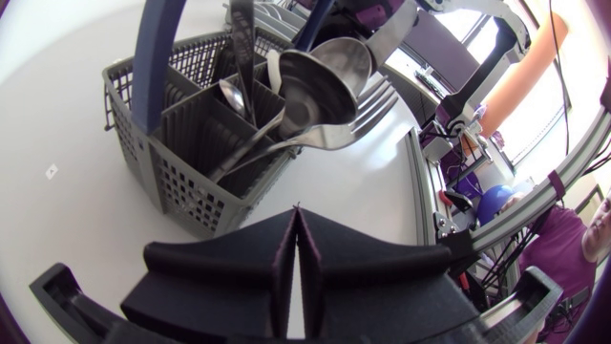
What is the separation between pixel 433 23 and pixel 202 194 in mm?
1973

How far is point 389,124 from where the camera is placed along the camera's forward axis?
53.5 centimetres

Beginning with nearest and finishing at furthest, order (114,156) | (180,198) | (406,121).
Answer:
(180,198), (114,156), (406,121)

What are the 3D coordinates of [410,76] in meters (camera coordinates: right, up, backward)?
(0.774, 0.533, -1.249)

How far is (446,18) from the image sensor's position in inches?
61.49

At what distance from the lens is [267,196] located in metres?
0.248

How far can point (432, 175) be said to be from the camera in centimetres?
39.5

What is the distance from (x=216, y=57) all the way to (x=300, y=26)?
0.556 m

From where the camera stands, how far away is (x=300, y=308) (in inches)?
7.06

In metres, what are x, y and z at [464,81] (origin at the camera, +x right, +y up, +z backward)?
(1.540, 0.680, -1.458)

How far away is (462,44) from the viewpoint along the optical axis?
126.9cm

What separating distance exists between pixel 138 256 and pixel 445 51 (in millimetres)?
2113

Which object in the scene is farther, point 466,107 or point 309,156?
point 466,107

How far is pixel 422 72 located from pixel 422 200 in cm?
181.9

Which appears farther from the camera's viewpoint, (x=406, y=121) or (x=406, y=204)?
(x=406, y=121)

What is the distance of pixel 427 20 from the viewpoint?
49.72 inches

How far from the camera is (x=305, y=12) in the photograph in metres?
1.104

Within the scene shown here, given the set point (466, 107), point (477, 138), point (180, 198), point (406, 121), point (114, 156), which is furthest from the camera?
point (477, 138)

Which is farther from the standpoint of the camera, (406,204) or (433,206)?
(406,204)

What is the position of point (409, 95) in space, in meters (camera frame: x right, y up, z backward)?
(1.230, 0.664, -2.076)

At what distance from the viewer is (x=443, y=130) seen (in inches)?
16.28

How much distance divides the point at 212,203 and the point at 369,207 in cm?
25.0

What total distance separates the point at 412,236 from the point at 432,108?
7.480ft
